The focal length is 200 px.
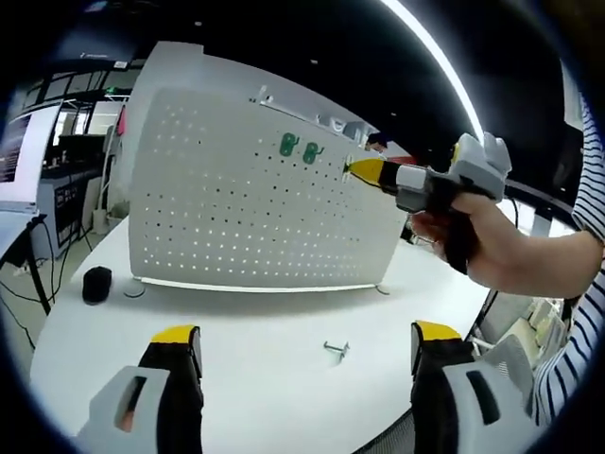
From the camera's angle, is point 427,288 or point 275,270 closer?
point 275,270

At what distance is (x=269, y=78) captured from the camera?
7.521ft

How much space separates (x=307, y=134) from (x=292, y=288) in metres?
0.35

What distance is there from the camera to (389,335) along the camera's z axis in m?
0.38

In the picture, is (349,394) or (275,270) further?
(275,270)

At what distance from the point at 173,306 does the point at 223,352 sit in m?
0.13

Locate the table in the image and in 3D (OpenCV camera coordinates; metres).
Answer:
(246, 369), at (-0.082, 0.193, 0.228)

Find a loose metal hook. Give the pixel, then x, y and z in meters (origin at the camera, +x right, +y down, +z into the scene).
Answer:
(341, 351), at (0.067, 0.211, 0.309)

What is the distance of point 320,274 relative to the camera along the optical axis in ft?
1.64

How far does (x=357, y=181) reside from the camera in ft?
1.48

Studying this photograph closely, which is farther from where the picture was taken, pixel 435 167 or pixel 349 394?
pixel 435 167

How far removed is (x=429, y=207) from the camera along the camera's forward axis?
0.18 meters

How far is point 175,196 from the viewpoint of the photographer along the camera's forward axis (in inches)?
11.44

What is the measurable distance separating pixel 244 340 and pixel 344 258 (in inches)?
12.98

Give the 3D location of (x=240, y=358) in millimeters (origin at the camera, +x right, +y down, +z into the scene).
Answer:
(-94, 185, 242)

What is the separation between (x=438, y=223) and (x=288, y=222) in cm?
28.4

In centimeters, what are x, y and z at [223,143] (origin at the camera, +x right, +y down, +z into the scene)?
(-13.7, -15.3, 29.8)

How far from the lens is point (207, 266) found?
0.36 metres

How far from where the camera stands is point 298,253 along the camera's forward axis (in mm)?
446
